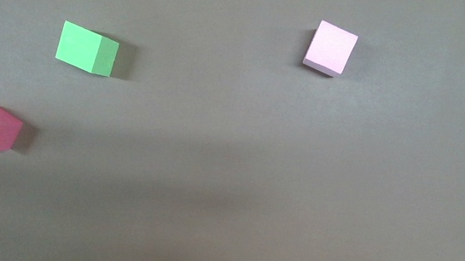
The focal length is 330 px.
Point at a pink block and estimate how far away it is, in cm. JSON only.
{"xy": [4, 126], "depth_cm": 55.4}
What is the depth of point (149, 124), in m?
0.59
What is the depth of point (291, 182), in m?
0.59
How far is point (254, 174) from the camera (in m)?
0.59
